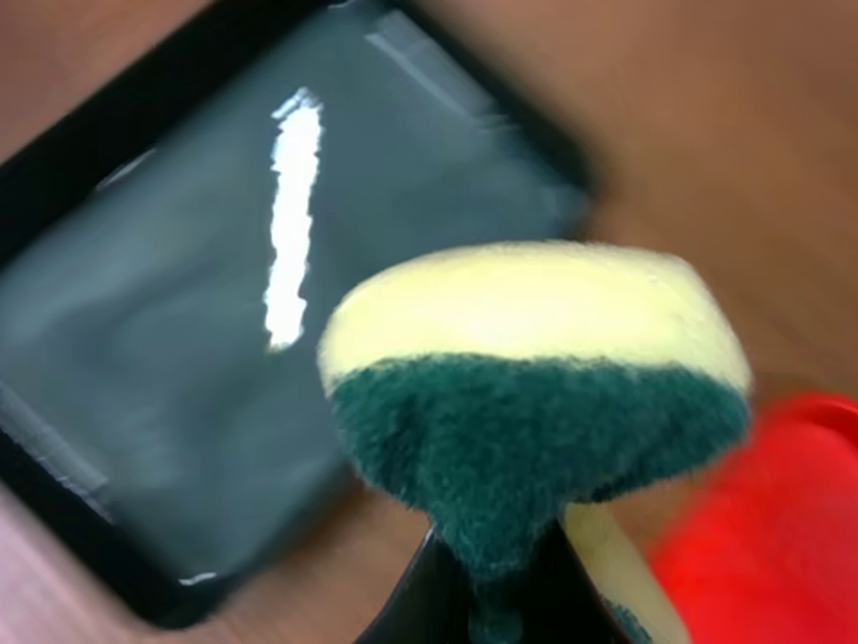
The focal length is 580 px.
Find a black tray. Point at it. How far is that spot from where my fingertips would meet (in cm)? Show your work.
Where the fingertips would meet: at (494, 529), depth: about 9.5 cm
Black tray: at (124, 376), depth: about 25.7 cm
Ahead = object depth - fingertip depth = 25.7 - 9.5 = 16.2 cm
Right of the fingertips: about -16.7 cm
Down from the fingertips: about -1.0 cm
Distance = sqrt(ahead^2 + right^2 + down^2) = sqrt(16.2^2 + (-16.7)^2 + (-1.0)^2) = 23.3 cm
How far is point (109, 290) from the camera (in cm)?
26.3
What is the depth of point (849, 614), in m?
0.285
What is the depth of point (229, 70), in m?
0.283
